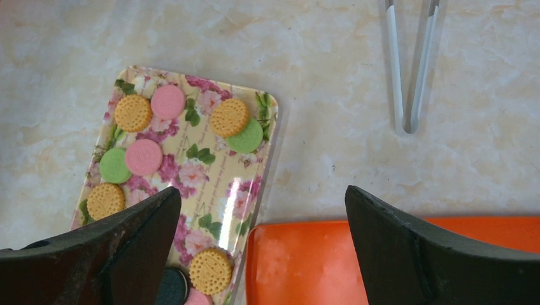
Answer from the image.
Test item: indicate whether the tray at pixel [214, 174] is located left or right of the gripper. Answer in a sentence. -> Horizontally, the tray at pixel [214, 174] is offset from the gripper to the left.
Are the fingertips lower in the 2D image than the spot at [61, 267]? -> No.
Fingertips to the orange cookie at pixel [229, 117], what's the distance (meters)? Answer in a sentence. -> The separation between the fingertips and the orange cookie at pixel [229, 117] measures 0.181 m.
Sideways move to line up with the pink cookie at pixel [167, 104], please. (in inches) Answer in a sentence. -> In the left-right direction, the pink cookie at pixel [167, 104] is displaced from the claw by 4.8 in to the left.
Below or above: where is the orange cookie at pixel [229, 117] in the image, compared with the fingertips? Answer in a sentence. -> The orange cookie at pixel [229, 117] appears above the fingertips in the image.
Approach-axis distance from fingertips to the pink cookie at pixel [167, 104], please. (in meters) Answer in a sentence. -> The remaining forward travel before the fingers are even with the pink cookie at pixel [167, 104] is 0.188 m.
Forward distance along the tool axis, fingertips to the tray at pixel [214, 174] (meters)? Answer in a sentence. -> Along where the gripper points, the separation between its tips and the tray at pixel [214, 174] is 0.113 m.
